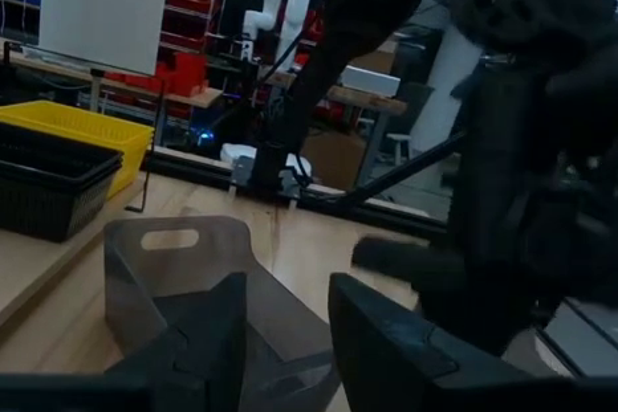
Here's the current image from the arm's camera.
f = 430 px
Would lining up on the black basket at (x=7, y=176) mean heading right?
[A] Yes
[B] No
B
if the hand moves 33 cm straight ahead, does it still fall short of the black basket
[A] Yes
[B] No
B
